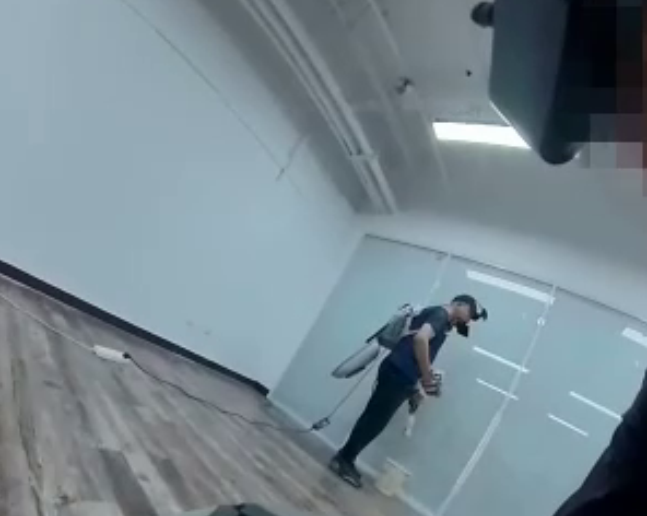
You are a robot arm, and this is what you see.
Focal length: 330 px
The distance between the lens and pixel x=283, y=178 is 3.4 m.
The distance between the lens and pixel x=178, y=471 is 0.8 m.
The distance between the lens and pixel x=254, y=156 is 3.1 m.
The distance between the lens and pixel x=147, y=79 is 2.2 m.
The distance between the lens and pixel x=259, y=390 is 3.5 m.
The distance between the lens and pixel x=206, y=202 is 2.8 m.
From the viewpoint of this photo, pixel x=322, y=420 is 3.0 m away.
